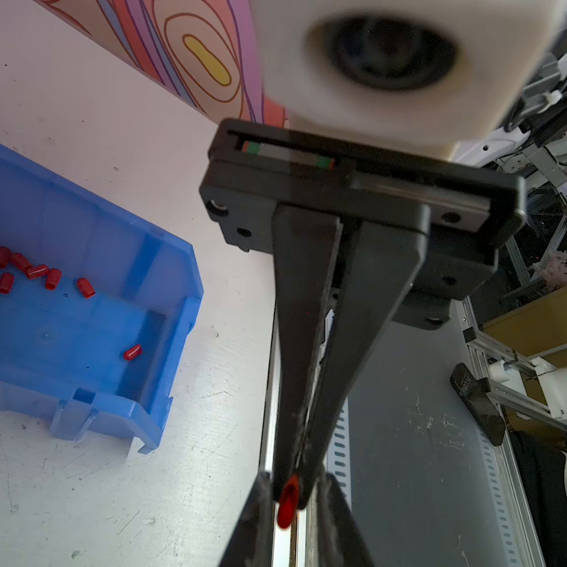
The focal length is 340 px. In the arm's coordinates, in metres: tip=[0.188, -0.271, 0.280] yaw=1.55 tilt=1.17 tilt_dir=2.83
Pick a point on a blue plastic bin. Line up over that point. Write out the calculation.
Blue plastic bin: pixel (26, 351)
Going straight down, the gripper lands at: (287, 493)
Offset right in the image ~ -0.102 m
Offset up in the image ~ 0.122 m
Image right, in the arm's axes = (cos(yaw), sin(yaw)) = (cos(1.55), sin(1.55)) = (0.021, 1.000)
Image up, in the arm's axes = (-sin(yaw), cos(yaw)) = (-1.000, 0.021)
Move = offset right * image right + offset up * image up = -0.102 * (0.021, 1.000) + 0.122 * (-1.000, 0.021) = (-0.124, -0.099) m
Target = tip + move = (0.188, -0.271) + (-0.124, -0.099) = (0.064, -0.370) m
Length of the move = sqrt((-0.124)**2 + (-0.099)**2) = 0.159 m
Lined up already (within 0.02 m)? 0.159 >= 0.02, so no
